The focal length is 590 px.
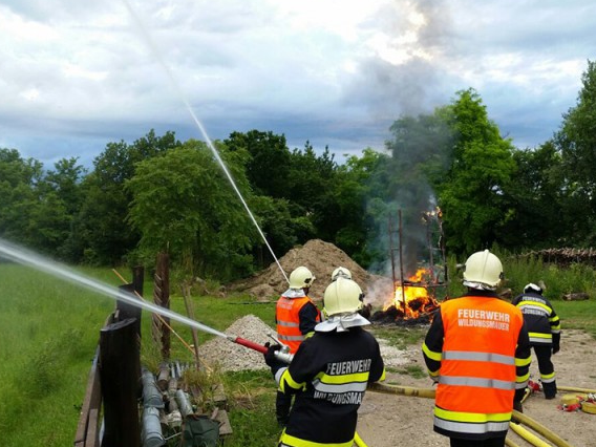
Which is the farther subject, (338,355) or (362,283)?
(362,283)

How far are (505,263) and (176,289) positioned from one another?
46.1ft

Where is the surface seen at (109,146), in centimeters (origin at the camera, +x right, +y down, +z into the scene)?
(-1566, -642, 4904)

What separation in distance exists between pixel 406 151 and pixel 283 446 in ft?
94.1

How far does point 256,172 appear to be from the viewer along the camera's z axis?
1682 inches

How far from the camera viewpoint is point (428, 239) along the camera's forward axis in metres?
16.3

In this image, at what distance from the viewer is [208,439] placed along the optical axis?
20.4 feet

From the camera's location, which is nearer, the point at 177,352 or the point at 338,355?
the point at 338,355

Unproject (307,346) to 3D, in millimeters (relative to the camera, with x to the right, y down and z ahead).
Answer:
(72, 888, 4235)

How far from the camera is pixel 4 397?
7.61 metres

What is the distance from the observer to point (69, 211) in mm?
52957

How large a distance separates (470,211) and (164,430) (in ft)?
108

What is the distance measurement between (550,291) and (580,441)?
647 inches

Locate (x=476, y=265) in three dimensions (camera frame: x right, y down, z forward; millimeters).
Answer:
(1458, 346, 4760)

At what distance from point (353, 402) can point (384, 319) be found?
11914 millimetres

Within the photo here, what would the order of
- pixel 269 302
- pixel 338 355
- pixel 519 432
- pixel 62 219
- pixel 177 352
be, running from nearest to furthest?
pixel 338 355 < pixel 519 432 < pixel 177 352 < pixel 269 302 < pixel 62 219

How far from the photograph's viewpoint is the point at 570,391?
886 cm

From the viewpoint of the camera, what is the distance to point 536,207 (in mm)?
36663

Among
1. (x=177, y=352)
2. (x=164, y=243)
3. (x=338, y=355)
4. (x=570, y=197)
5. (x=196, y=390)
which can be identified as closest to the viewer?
(x=338, y=355)

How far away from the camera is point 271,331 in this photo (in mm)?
13259

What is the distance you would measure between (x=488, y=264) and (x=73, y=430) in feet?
15.7

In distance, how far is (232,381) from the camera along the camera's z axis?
9.30 meters

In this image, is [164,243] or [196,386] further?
[164,243]
